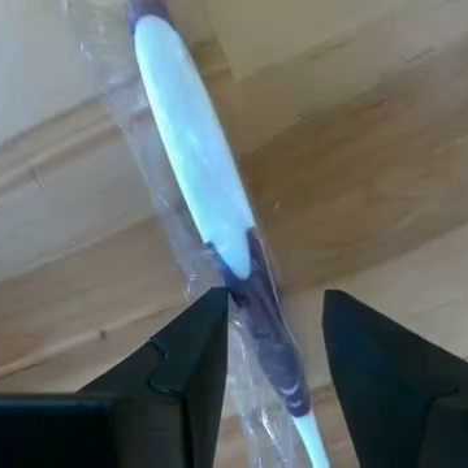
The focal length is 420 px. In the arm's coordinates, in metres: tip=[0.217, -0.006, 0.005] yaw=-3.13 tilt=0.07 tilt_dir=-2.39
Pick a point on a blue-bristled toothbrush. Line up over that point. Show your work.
Blue-bristled toothbrush: pixel (193, 135)
Where the gripper would land: (272, 310)
Error right in the image ≈ -0.018 m
Error up in the image ≈ 0.045 m
Image right, in the arm's axes = (cos(yaw), sin(yaw)) = (cos(-3.13), sin(-3.13)) = (-1.000, -0.012)
Image up, in the arm's axes = (-sin(yaw), cos(yaw)) = (0.012, -1.000)
Move = error right × image right + error up × image up = -0.018 × (-1.000, -0.012) + 0.045 × (0.012, -1.000) = (0.019, -0.045) m
Target = tip + move = (0.217, -0.006) + (0.019, -0.045) = (0.236, -0.051) m
Distance to move = √(0.019² + (-0.045)²) = 0.049 m
Lined up before the move (within 0.02 m)? 0.049 ≥ 0.02, so no
